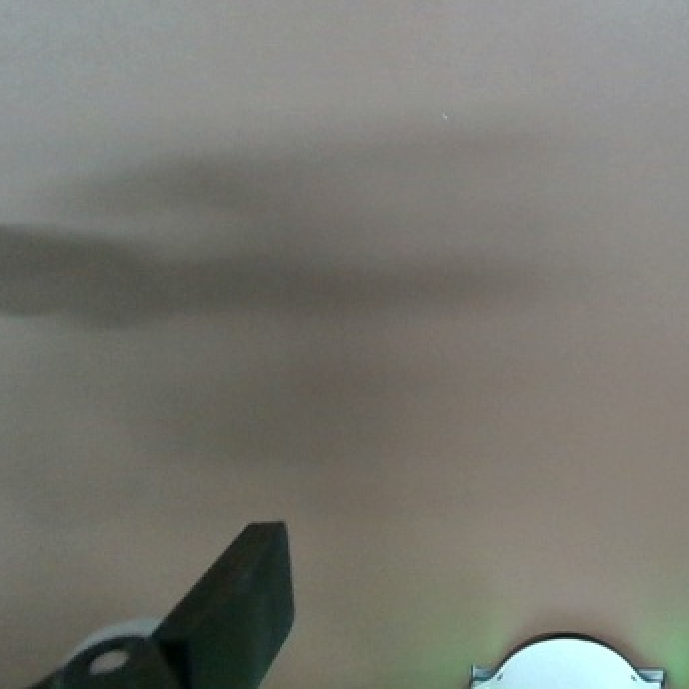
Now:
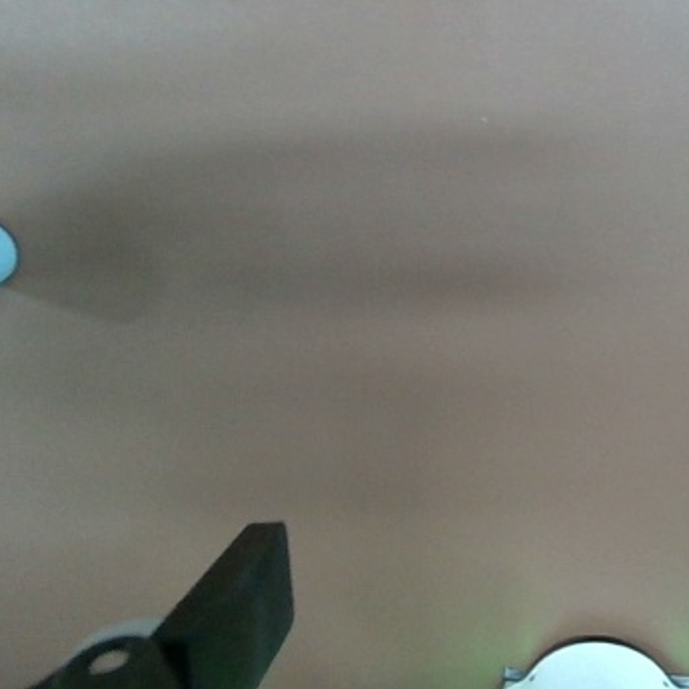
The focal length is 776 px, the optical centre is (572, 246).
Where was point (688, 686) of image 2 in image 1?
[655, 679]
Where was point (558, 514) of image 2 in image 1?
[524, 511]
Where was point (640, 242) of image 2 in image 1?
[602, 239]
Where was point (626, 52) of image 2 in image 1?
[586, 49]
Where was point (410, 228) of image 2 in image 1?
[371, 227]
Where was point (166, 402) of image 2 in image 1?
[123, 407]
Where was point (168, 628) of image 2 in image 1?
on the gripper
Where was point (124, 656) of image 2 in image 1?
on the gripper
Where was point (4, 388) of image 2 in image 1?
out of view
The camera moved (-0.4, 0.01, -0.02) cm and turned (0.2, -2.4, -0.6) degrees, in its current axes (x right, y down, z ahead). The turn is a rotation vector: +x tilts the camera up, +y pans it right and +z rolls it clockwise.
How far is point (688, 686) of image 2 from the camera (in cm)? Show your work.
Same point in image 1: (655, 679)
Lens distortion: small
With the camera's turn undone = (655, 679) rotated by (-0.2, 2.4, 0.6) degrees = (684, 686)
Parallax in x = 684 - 688 = -4 px, too small to triangulate
Depth by eye ≈ 71.9 cm
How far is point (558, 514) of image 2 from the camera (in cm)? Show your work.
Same point in image 1: (524, 511)
Lens distortion: small
With the camera's turn undone = (524, 511) rotated by (-0.2, 2.4, 0.6) degrees = (554, 513)
Parallax in x = 554 - 558 = -4 px, too small to triangulate
Depth by eye ≈ 68.2 cm
